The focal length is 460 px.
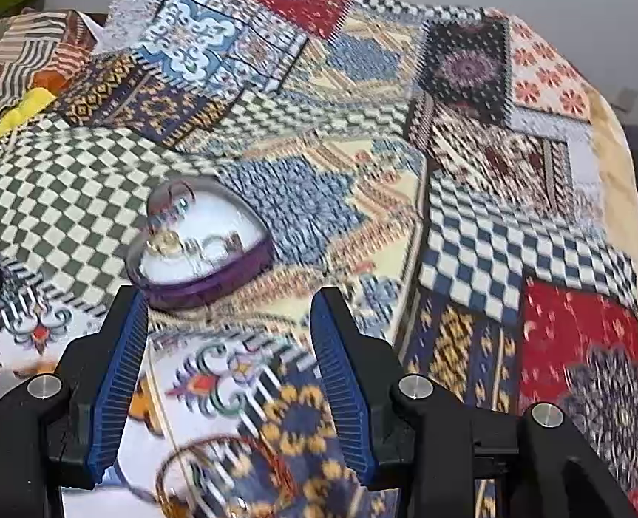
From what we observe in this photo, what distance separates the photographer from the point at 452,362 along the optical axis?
0.277 m

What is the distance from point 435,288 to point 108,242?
246 millimetres

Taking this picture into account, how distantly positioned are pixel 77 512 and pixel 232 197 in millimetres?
234

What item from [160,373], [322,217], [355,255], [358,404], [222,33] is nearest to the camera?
[358,404]

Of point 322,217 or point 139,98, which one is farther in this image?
point 139,98

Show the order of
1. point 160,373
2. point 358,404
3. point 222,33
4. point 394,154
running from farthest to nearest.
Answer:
point 222,33 → point 394,154 → point 160,373 → point 358,404

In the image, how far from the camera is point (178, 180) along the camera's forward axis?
1.079ft

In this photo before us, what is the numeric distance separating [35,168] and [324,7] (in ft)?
1.774

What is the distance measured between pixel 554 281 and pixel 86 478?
35.0 cm

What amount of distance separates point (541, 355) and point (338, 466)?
0.539 feet

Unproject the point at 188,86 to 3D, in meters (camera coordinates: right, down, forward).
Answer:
(-0.155, -0.209, 0.510)

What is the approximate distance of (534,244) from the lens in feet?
1.134

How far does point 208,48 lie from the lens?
531 millimetres

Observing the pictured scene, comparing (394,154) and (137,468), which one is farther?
(394,154)

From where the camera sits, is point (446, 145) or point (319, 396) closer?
point (319, 396)

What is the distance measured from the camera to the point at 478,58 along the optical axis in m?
0.636

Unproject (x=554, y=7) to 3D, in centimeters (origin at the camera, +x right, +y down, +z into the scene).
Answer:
(79.8, -73.3, 115.3)

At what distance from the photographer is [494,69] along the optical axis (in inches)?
24.29

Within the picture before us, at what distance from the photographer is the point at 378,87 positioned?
22.43 inches

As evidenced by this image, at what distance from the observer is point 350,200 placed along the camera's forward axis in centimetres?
35.9

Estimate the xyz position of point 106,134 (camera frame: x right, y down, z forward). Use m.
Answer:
(-0.206, -0.119, 0.400)

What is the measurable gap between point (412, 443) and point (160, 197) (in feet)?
0.964

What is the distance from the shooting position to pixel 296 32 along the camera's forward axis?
60.8 centimetres
